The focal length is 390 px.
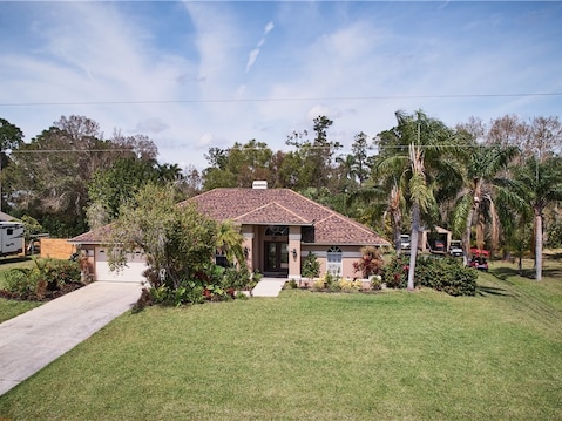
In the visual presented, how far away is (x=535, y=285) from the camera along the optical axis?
2418cm

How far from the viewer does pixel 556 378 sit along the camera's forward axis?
425 inches

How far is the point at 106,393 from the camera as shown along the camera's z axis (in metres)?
9.35

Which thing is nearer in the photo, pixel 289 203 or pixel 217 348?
pixel 217 348

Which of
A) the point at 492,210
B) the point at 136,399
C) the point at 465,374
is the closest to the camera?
the point at 136,399

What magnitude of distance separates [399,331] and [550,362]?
169 inches

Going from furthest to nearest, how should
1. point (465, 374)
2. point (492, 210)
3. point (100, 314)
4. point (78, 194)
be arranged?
point (78, 194) → point (492, 210) → point (100, 314) → point (465, 374)

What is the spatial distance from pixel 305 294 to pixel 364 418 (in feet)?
34.8

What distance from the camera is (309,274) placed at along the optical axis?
22091 mm

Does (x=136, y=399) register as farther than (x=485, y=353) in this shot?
No

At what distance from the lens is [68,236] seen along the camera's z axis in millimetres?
40305

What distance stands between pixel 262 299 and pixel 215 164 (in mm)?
49385

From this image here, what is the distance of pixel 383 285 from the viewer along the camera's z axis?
2156 cm

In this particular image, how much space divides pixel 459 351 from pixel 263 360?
20.2 ft

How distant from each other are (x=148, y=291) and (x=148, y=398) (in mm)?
8799

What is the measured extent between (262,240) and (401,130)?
33.7ft

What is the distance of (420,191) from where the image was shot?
19.0m

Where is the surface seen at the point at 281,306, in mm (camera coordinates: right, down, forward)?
(-22, 4221, 16926)

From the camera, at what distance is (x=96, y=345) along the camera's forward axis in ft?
40.7

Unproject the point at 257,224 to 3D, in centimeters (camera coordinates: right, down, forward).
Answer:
(-136, 80, 2180)

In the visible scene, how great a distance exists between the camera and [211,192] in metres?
28.4

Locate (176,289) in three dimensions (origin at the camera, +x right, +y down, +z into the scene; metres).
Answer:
(-4.71, 3.54, 17.04)

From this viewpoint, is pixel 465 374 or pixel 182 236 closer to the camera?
pixel 465 374
